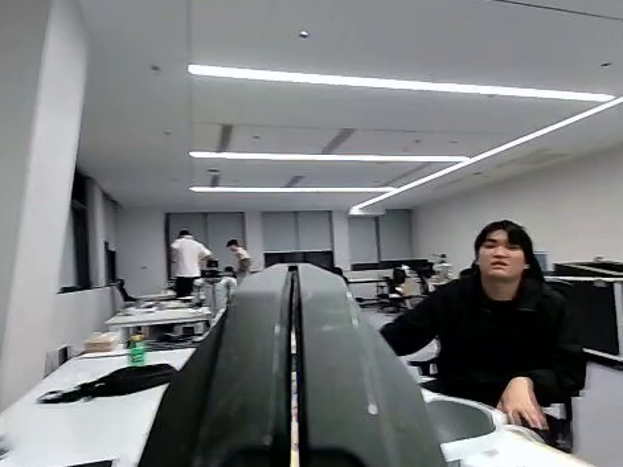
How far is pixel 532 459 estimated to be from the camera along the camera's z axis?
2.326ft

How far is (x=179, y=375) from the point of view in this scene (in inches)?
2.59

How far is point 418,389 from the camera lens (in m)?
0.07

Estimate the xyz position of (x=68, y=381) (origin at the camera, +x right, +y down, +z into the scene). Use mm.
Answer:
(-778, 473, 1222)

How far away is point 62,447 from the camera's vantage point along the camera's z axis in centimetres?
78.6

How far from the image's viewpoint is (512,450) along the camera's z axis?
2.444 ft

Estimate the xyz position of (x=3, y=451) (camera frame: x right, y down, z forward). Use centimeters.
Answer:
(-34.7, 24.5, 42.2)

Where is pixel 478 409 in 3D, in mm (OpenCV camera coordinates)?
(310, 330, 759)

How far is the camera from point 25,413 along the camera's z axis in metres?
0.98

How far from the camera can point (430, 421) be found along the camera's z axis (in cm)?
6.0

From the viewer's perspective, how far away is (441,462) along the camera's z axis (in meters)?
0.06

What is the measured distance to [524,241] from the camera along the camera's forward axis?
1.33 m
